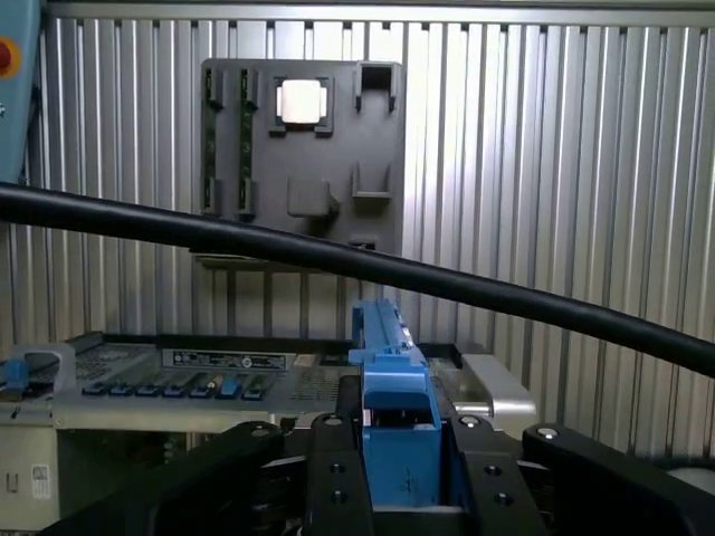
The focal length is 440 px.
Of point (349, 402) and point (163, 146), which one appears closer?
point (349, 402)

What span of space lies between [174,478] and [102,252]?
45.6 centimetres

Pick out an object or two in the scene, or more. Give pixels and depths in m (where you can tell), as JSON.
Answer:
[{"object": "disk", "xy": [393, 380], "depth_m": 0.120}, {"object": "black cable", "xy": [358, 262]}, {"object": "grey holder", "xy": [301, 156], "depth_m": 0.449}]

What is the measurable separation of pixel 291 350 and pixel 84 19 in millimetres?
404

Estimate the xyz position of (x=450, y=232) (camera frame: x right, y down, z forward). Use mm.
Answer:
(98, -42, 460)

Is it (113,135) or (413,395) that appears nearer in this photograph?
(413,395)

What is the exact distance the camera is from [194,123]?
45.8cm

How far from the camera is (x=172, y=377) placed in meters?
0.400

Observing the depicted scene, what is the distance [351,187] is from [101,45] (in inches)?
11.85

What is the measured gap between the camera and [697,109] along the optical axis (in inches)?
17.63

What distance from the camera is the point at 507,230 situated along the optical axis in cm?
45.8

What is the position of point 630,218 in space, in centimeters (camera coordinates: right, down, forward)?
(28.7, -5.7, 45.7)

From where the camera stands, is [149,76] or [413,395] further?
[149,76]

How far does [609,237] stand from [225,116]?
419mm

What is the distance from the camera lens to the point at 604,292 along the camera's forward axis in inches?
18.14

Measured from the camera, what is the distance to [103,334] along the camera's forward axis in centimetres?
47.1

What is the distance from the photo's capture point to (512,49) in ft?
1.461

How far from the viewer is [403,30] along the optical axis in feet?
1.463
